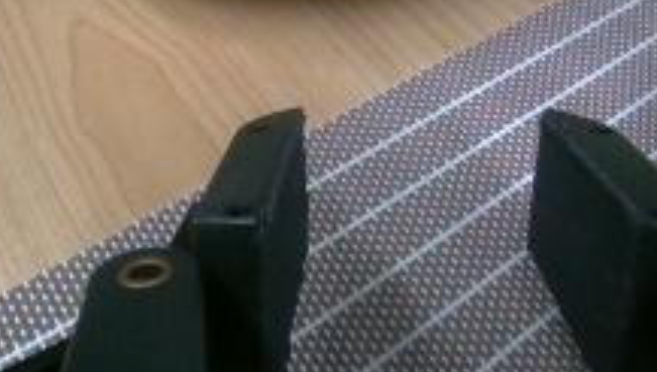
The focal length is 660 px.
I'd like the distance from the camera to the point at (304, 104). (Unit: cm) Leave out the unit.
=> 16
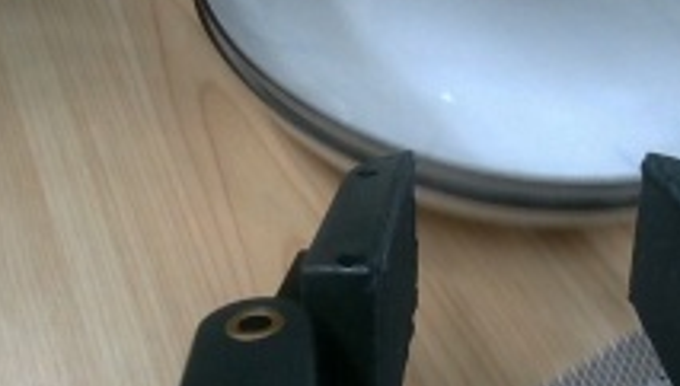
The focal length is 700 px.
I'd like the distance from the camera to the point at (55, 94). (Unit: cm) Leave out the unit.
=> 20
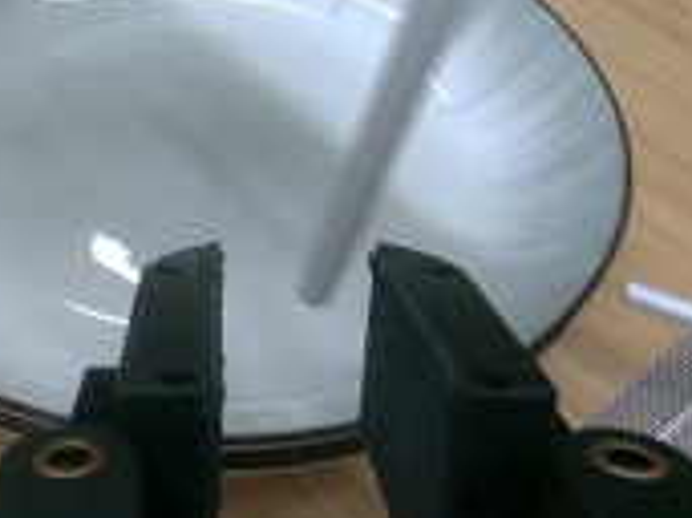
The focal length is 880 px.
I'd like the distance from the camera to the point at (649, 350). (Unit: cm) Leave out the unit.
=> 21
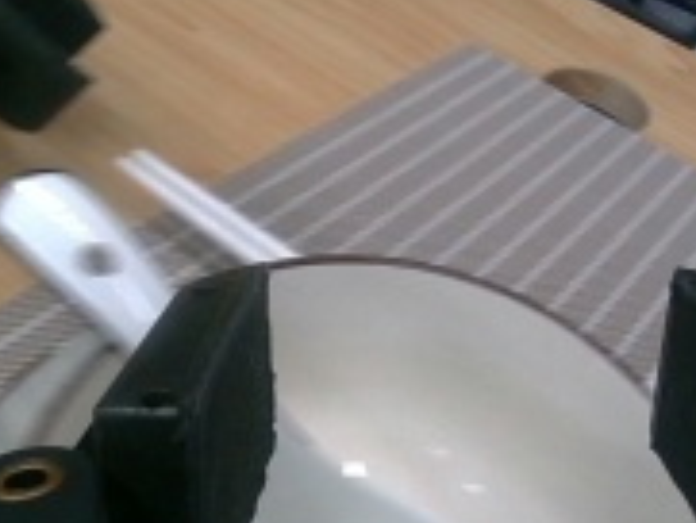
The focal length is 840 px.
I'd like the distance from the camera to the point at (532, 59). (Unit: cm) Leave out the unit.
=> 38
